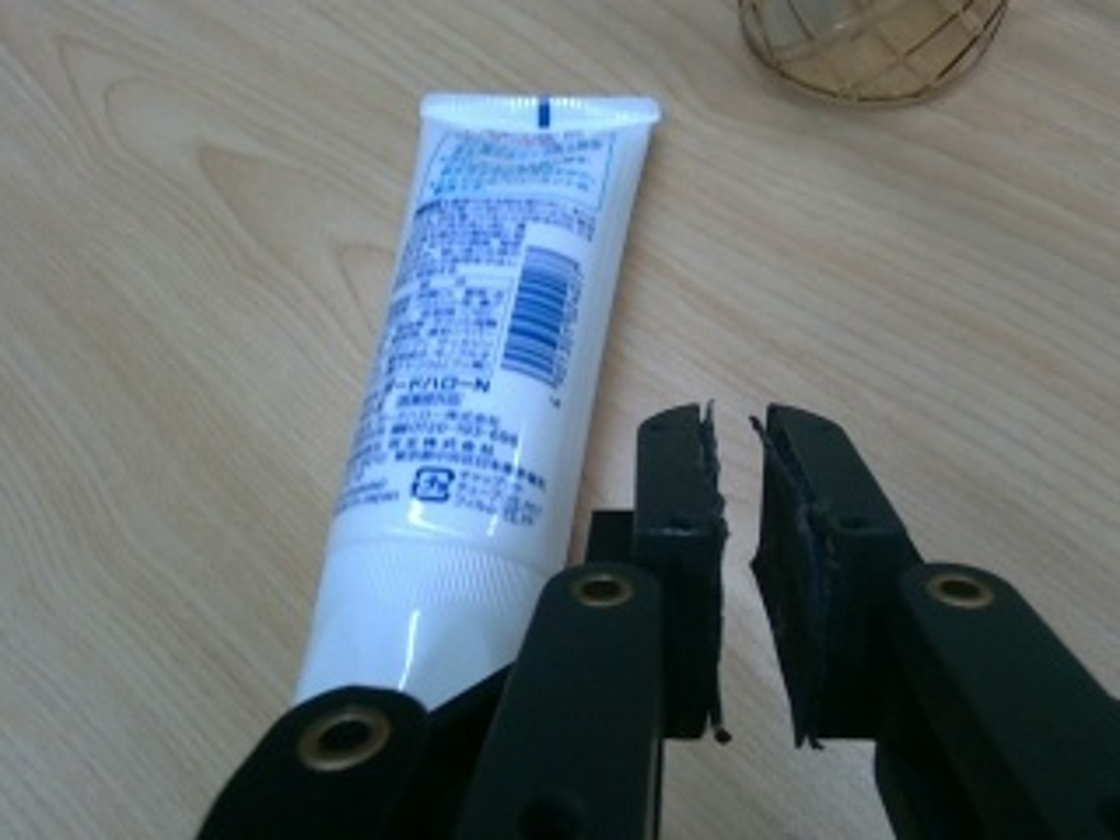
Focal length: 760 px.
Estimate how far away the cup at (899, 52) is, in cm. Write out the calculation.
Real span ≈ 6.0 cm
Endpoints: (754, 52), (981, 52)
Span in pixels = 981 − 754 = 227 px
Distance from the camera = focal length × real span ÷ span in pixels = 760 × 6.0 ÷ 227 = 20.1 cm
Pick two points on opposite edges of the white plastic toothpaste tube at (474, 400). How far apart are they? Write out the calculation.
Real span ≈ 3.9 cm
Endpoints: (374, 379), (586, 424)
Span in pixels = √((586 − 374)² + (424 − 379)²) = 217 px
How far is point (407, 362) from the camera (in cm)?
13.6
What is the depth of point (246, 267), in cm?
18.7
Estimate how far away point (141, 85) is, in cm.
21.6
